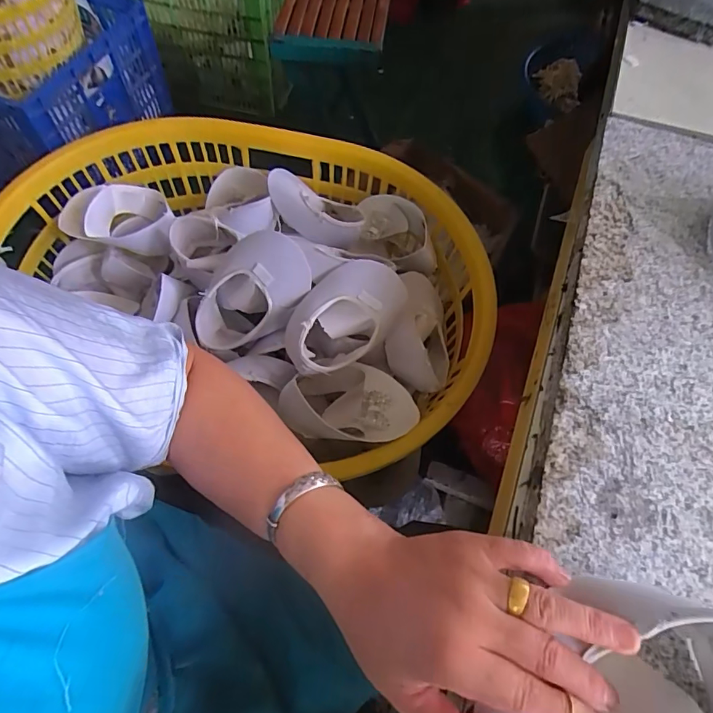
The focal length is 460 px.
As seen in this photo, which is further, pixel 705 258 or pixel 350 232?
pixel 350 232

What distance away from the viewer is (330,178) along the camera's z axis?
680 millimetres

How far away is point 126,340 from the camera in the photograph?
0.980 feet

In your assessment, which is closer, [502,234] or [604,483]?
[604,483]

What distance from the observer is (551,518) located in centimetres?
28.6

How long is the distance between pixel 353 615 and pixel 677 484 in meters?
0.22

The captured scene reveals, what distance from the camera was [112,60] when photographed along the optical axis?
1.17 metres

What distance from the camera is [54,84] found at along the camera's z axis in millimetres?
1065

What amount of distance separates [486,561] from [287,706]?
282 mm

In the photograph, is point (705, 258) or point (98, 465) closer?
point (98, 465)

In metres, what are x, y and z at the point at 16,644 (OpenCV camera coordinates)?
(-0.135, 0.115, 0.184)

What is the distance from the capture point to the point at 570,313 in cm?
36.7

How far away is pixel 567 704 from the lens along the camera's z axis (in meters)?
0.23

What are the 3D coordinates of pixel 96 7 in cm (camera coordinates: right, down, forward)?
(-68.7, -92.3, 122.0)

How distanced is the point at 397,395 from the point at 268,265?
20.8 cm

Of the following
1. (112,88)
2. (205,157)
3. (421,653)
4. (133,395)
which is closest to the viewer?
(421,653)

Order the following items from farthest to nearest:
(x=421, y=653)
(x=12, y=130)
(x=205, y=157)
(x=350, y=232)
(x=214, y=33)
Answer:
(x=214, y=33)
(x=12, y=130)
(x=205, y=157)
(x=350, y=232)
(x=421, y=653)

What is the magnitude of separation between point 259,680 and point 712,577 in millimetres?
336

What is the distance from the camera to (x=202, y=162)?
68.5 centimetres

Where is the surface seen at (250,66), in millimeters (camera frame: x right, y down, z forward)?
(-343, -937, 1490)

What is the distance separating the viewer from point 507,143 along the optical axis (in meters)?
1.27

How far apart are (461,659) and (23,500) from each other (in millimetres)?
214

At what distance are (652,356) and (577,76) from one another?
1.49 meters
